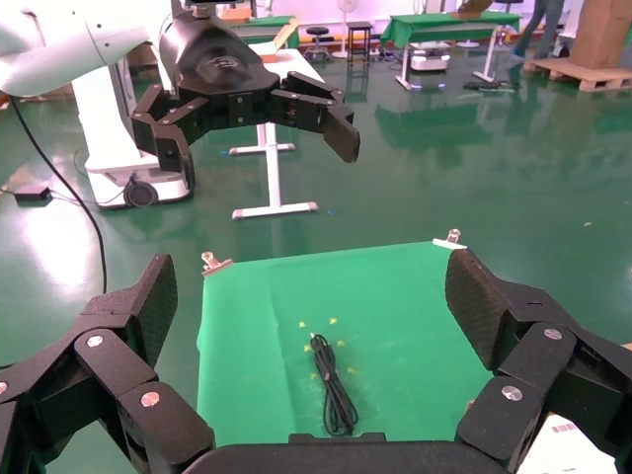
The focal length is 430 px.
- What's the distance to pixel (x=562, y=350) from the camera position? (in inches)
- 3.9 in.
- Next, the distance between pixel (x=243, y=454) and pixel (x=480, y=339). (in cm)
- 8.6 cm.
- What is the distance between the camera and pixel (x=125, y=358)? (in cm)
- 9.1 cm.
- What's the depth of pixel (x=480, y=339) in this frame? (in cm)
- 12.9 cm.
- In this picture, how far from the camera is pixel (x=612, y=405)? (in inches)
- 3.8 in.
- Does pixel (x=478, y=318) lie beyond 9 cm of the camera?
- Yes.
